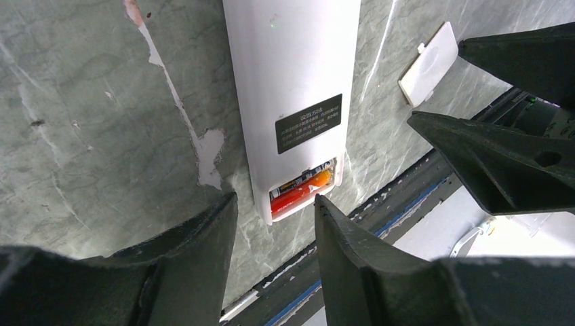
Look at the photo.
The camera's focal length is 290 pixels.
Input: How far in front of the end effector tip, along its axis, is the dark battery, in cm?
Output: 1.6 centimetres
